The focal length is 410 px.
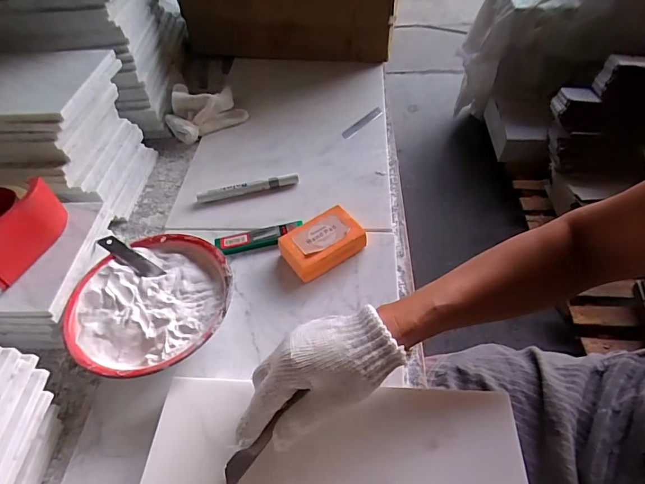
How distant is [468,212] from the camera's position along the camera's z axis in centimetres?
157.7

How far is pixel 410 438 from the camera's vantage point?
34.0cm

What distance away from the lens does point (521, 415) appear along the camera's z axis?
441mm

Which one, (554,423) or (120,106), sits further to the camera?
(120,106)

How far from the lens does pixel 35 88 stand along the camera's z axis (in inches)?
18.78

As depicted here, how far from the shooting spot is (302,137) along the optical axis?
25.94 inches

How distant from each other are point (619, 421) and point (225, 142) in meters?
0.61

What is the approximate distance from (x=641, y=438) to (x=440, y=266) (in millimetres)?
1173

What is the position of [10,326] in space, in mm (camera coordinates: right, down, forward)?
(-321, 87, 426)

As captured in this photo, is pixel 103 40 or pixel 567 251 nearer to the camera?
pixel 567 251

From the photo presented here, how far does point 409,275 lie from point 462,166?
129.4 cm

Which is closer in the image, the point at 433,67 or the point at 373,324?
the point at 373,324

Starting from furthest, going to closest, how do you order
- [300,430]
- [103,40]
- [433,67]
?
1. [433,67]
2. [103,40]
3. [300,430]

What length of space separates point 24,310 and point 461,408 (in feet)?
1.39

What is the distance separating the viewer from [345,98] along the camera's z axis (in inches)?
28.34

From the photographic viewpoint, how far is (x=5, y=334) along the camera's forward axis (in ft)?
1.44

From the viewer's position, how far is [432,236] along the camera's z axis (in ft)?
5.12

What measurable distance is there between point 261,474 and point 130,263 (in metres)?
0.27

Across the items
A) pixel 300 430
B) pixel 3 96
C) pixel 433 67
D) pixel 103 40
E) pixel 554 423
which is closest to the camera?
pixel 300 430

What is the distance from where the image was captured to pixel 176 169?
654 millimetres

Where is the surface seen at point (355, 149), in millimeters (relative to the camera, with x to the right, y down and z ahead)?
(51, -142, 634)

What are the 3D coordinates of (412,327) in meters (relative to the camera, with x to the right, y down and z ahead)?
(0.071, 0.067, 0.327)

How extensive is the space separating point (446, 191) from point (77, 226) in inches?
54.67
